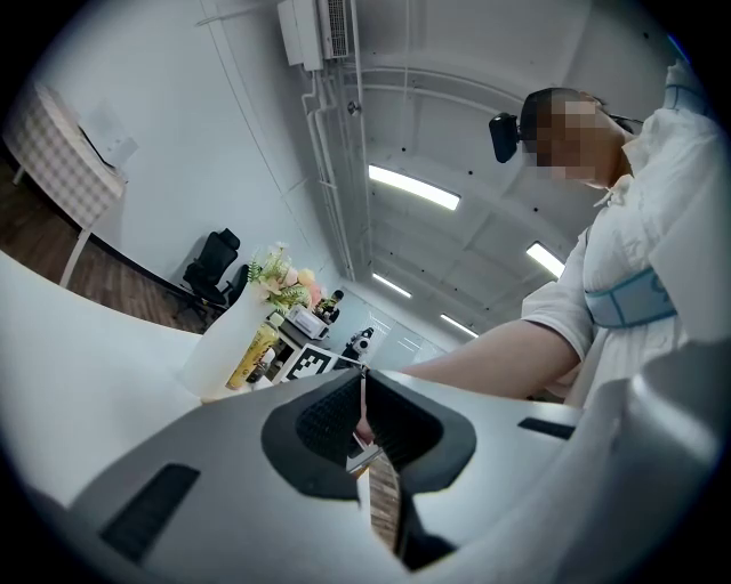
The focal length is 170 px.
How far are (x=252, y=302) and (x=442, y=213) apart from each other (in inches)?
130.96

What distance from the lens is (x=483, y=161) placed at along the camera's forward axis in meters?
1.66

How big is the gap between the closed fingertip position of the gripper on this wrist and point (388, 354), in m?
5.16

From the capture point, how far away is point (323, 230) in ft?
12.62

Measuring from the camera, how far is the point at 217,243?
68.24 inches

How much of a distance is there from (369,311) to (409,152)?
168.85 inches

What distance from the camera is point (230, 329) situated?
25.5 cm

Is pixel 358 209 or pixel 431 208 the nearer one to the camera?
pixel 431 208

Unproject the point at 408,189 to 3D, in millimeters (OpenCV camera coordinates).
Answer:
(513, -1177, 1863)

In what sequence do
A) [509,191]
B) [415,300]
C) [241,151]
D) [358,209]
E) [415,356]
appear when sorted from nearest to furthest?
[241,151] < [509,191] < [358,209] < [415,356] < [415,300]

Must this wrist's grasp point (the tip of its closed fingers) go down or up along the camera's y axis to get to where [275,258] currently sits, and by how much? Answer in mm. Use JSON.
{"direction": "up", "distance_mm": 108}

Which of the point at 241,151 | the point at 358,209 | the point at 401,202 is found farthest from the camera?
the point at 358,209

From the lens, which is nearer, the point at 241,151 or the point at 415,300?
the point at 241,151

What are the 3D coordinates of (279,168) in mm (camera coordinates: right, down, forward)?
(-1241, -1741, 2047)

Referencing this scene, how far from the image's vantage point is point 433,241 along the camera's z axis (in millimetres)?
3581

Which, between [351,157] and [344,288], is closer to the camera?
[351,157]

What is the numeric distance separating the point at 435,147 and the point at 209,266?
3.36 m

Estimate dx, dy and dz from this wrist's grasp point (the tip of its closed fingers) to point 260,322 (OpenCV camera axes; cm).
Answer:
(-20.6, 1.1, 18.6)

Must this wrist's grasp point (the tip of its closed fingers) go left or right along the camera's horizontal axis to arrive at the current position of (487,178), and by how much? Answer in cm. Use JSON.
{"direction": "right", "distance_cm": 163.9}

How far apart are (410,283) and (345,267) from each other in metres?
2.10

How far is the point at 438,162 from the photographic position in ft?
6.77

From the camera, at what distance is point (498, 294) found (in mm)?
3503

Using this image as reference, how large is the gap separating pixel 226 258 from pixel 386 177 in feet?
7.53

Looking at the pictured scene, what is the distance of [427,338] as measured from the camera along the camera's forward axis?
5.03 meters

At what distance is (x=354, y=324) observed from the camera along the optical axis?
17.066ft

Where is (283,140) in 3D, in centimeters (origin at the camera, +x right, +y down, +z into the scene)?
(-112.6, -204.9, 182.3)

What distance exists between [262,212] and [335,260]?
9.379 feet
